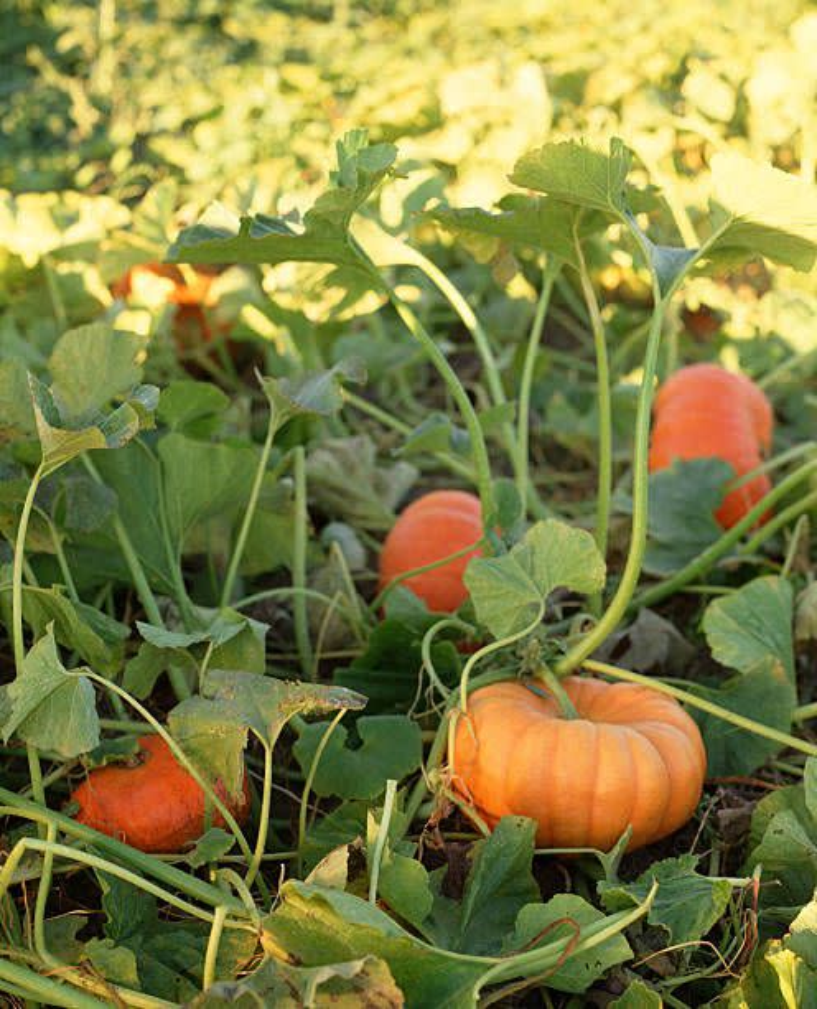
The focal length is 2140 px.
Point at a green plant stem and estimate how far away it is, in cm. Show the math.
Position in the image: (638, 508)
Edge pixels: (572, 670), (664, 304)
Apparent size = √((664 − 572)² + (670 − 304)²) = 377 px
Real size ≈ 33.7 cm
Distance from the camera = focal length × real size / apparent size = 2140 × 33.7 / 377 = 191.3 cm
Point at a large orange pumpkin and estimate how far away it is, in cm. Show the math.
Position in the image: (578, 762)
Edge pixels: (457, 746), (704, 775)
Apparent size = √((704 − 457)² + (775 − 746)²) = 249 px
Real size ≈ 22.2 cm
Distance from the camera = focal length × real size / apparent size = 2140 × 22.2 / 249 = 190.8 cm
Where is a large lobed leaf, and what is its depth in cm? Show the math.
Position in the image: (289, 229)
Edge pixels: (172, 261), (396, 155)
Apparent size = √((396 − 172)² + (261 − 155)²) = 248 px
Real size ≈ 22.8 cm
Distance from the camera = focal length × real size / apparent size = 2140 × 22.8 / 248 = 196.7 cm
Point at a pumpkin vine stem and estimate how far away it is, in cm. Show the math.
Position in the image: (603, 409)
Edge pixels: (577, 218), (600, 610)
Apparent size = √((600 − 577)² + (610 − 218)²) = 393 px
Real size ≈ 38.1 cm
Distance from the camera = focal length × real size / apparent size = 2140 × 38.1 / 393 = 207.5 cm
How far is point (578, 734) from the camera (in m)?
1.90
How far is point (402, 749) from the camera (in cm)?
191.7
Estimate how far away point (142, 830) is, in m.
1.88
